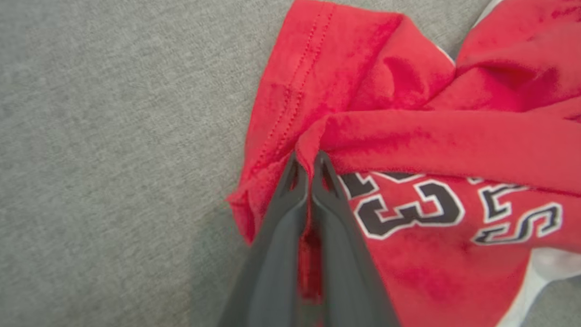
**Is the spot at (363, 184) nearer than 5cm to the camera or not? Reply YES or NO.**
NO

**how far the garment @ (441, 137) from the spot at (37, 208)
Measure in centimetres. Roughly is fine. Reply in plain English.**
A straight line from the garment @ (441, 137) to the spot at (37, 208) would be 15cm long.

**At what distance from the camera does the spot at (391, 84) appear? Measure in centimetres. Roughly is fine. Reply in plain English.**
Looking through the camera, the spot at (391, 84) is about 10cm away.

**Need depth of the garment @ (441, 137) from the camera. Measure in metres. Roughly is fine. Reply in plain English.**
The estimated depth of the garment @ (441, 137) from the camera is 0.09m.

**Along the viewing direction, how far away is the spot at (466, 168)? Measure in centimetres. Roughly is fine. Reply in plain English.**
In this image, the depth of the spot at (466, 168) is roughly 8cm.

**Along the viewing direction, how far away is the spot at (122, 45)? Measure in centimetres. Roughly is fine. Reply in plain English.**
The depth of the spot at (122, 45) is 11cm.

